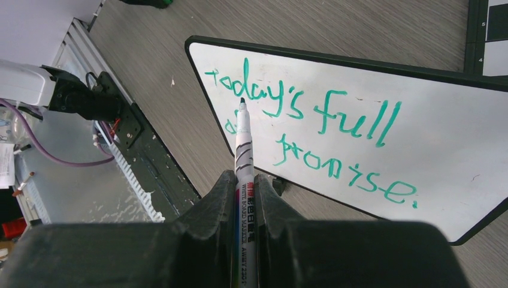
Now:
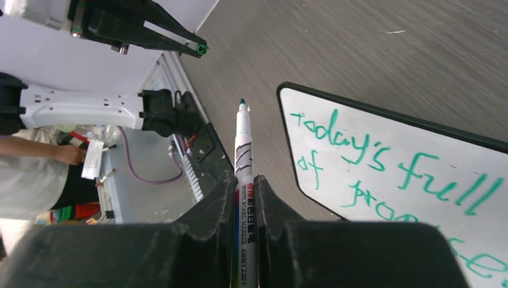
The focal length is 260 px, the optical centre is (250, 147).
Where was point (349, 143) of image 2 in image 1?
[266, 94]
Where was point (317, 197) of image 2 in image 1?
hidden
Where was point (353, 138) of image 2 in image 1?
[268, 88]
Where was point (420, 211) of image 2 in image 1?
[341, 153]
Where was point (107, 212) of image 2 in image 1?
[33, 222]
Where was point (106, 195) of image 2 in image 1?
[29, 203]
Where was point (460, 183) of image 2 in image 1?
[368, 116]
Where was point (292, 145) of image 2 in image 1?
[215, 109]
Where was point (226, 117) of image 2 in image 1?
[151, 94]
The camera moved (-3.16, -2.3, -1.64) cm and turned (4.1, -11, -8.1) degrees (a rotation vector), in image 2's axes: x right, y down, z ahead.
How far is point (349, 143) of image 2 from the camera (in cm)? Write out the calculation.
Same point in image 1: (266, 94)
Lens distortion: small
Without the rotation = (266, 94) rotated by (-4.1, 11, 8.1) degrees = (323, 118)
Parallax in x = 323 - 349 = -26 px
Pixels from centre = 323 - 250 = 73 px
Depth = (focal length × move right - pixels from centre × move ahead) / parallax = (260 × (-3.16) - 73 × (-1.64)) / (-26) = (-821.6 - (-119.72)) / (-26) = -701.88 / (-26) = 27.0 cm
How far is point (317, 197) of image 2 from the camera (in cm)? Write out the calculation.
Same point in image 1: hidden, so can't triangulate
Depth ≈ 39.0 cm
